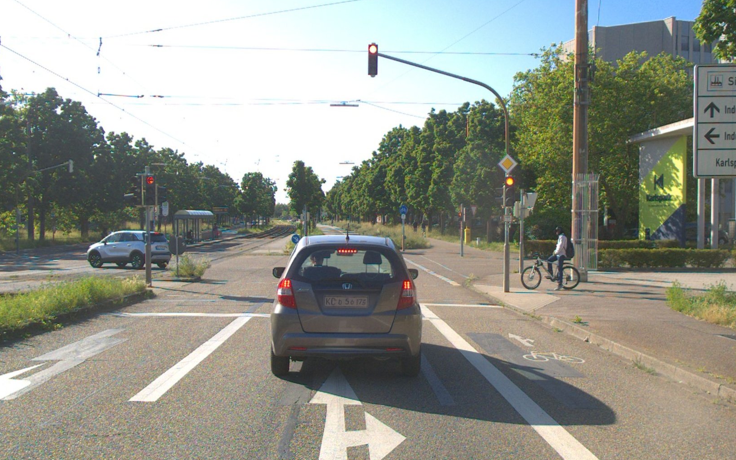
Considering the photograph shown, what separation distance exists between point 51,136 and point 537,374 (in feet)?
221

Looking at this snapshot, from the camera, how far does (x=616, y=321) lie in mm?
12638

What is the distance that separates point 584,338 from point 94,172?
244ft

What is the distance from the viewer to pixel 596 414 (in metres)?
6.50

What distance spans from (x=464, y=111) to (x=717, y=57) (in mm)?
55370

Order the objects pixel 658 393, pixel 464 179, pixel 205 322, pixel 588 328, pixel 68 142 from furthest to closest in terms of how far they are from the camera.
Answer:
pixel 68 142 > pixel 464 179 > pixel 205 322 > pixel 588 328 > pixel 658 393

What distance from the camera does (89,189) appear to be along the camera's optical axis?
3064 inches

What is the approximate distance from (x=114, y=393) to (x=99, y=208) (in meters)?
77.9

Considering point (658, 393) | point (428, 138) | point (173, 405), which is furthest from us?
point (428, 138)

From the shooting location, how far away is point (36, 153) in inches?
2666

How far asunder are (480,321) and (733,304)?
6517 mm

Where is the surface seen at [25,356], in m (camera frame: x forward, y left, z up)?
(9.08, 4.28, -1.50)

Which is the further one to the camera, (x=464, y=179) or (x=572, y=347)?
(x=464, y=179)

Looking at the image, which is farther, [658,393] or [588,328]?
[588,328]

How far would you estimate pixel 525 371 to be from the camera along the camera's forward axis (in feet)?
27.9

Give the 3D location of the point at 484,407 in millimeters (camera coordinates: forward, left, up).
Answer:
(6649, -1068, -1551)

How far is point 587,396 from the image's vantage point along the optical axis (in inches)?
282

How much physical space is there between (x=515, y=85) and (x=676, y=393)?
56985 mm

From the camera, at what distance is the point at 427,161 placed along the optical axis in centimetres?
7843

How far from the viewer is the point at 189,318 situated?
43.6 ft

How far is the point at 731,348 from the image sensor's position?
9755 millimetres

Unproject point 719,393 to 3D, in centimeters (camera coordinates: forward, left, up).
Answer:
(754, -365, -162)

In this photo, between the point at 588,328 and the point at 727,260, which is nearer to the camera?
the point at 588,328
